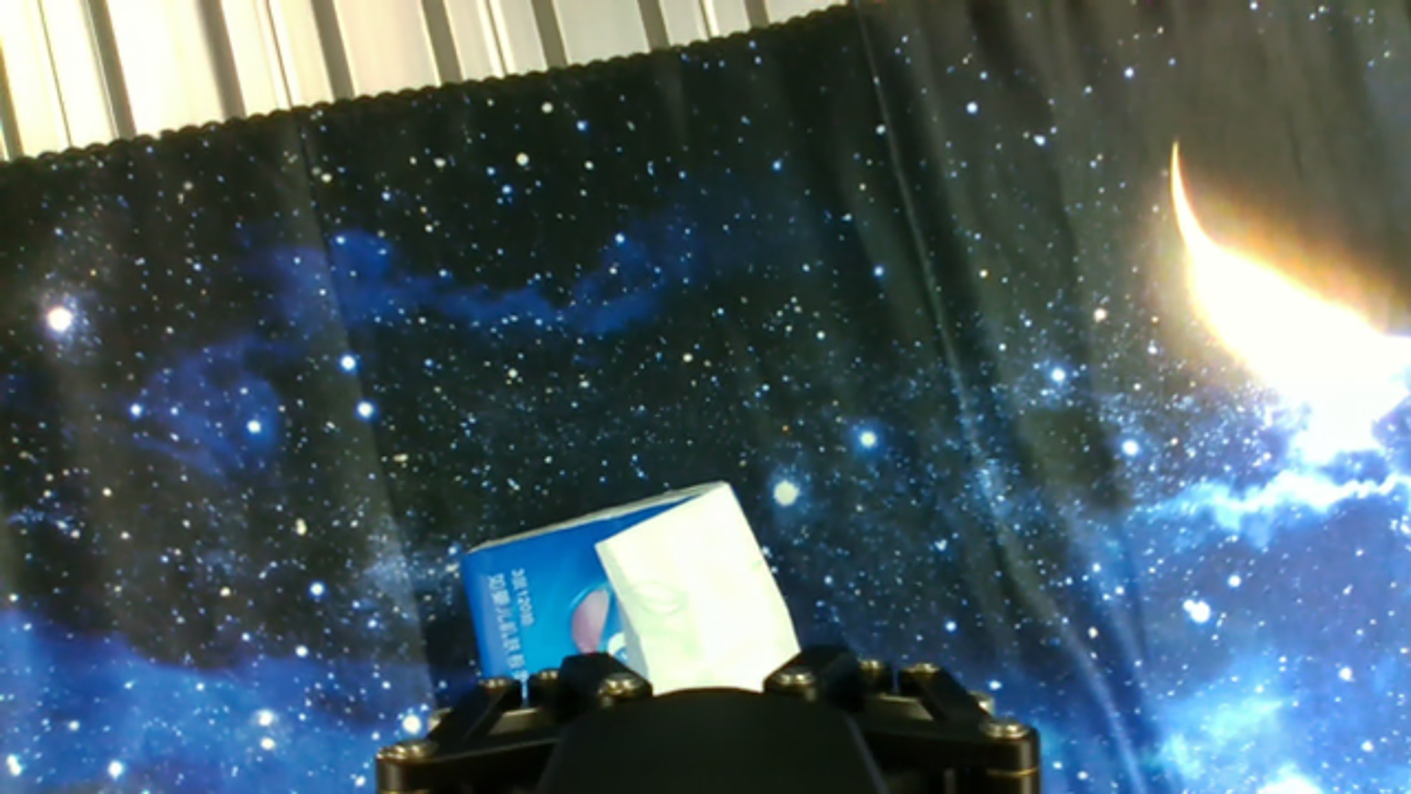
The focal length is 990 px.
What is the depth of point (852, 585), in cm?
37.6
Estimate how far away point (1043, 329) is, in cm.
38.9
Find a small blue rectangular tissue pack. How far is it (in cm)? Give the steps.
Location: (545, 616)
Opposite edges: (579, 519), (614, 654)
Size in pixels = sqrt((614 - 579)^2 + (654 - 519)^2) = 139 px
Actual size: about 4.4 cm
Distance from the camera = focal length * actual size / size in pixels = 990 * 4.4 / 139 = 31.3 cm
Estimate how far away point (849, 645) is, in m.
0.374
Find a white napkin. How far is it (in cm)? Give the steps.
Location: (708, 627)
Opposite edges: (627, 638), (769, 573)
Size in pixels = sqrt((769 - 627)^2 + (638 - 573)^2) = 156 px
Actual size: about 4.9 cm
Distance from the camera = focal length * actual size / size in pixels = 990 * 4.9 / 156 = 31.1 cm
